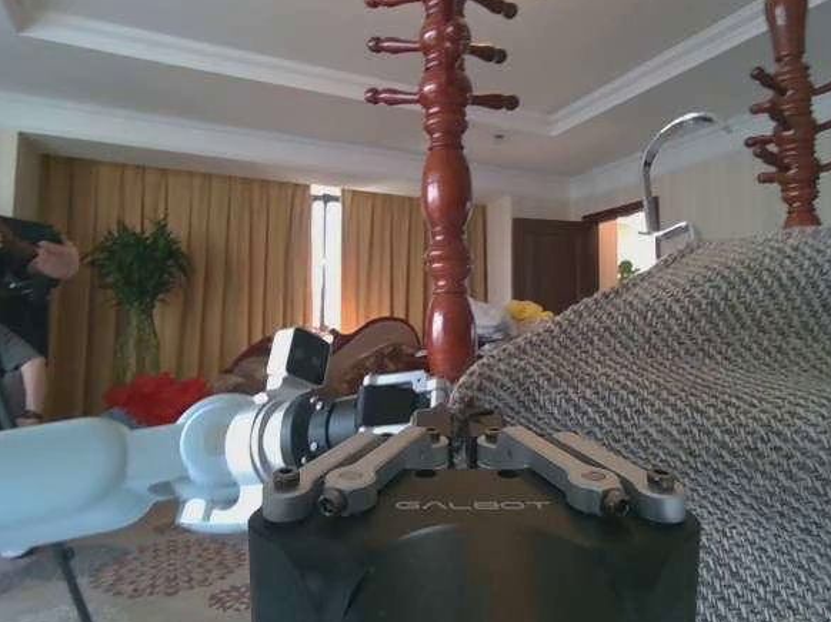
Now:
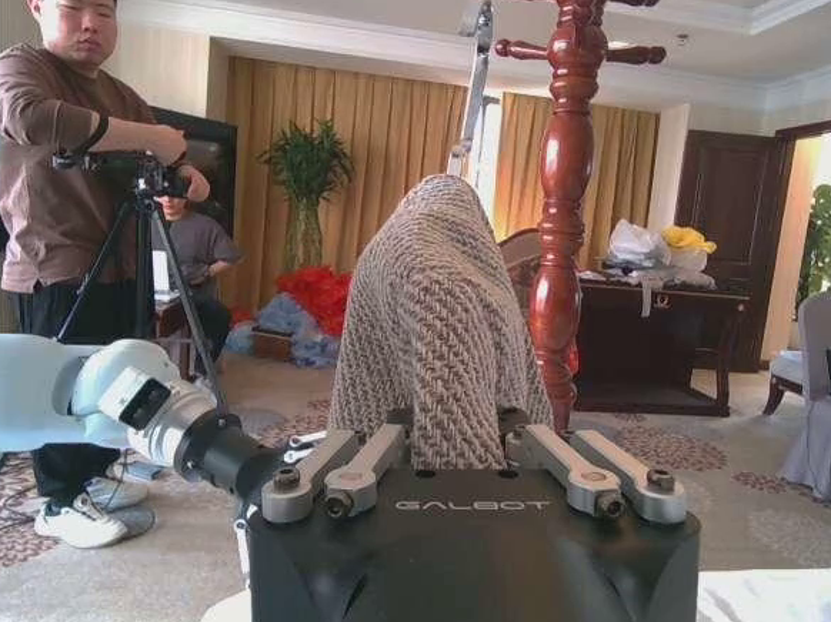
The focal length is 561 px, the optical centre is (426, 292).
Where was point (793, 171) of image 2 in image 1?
[600, 251]
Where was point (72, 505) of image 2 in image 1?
out of view
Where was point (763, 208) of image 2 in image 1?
[582, 283]
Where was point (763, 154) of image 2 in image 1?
[575, 236]
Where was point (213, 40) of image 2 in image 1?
[22, 136]
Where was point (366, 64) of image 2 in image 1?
[201, 163]
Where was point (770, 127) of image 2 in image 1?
[576, 214]
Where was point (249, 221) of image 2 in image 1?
[67, 332]
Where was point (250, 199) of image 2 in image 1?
[69, 307]
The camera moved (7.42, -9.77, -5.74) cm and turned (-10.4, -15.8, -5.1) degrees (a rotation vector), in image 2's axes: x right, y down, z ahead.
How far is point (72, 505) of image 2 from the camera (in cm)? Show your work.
Same point in image 1: out of view, so can't triangulate
Estimated depth ≈ 174.6 cm
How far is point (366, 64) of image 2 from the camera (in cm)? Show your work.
Same point in image 1: (201, 163)
Lens distortion: small
Without the rotation = (201, 163) rotated by (10.4, 15.8, 5.1) degrees = (375, 49)
Parallax in y = 49 − 64 = -15 px
Pixels from centre = 49 − 292 = -243 px
Depth = (focal length × move down − pixels from centre × move ahead) ÷ parallax = (561 × (-9.77) − (-243) × (-5.74)) ÷ (-15) = (-5480.97 − 1394.82) ÷ (-15) = -6875.79 ÷ (-15) = 458.4 cm
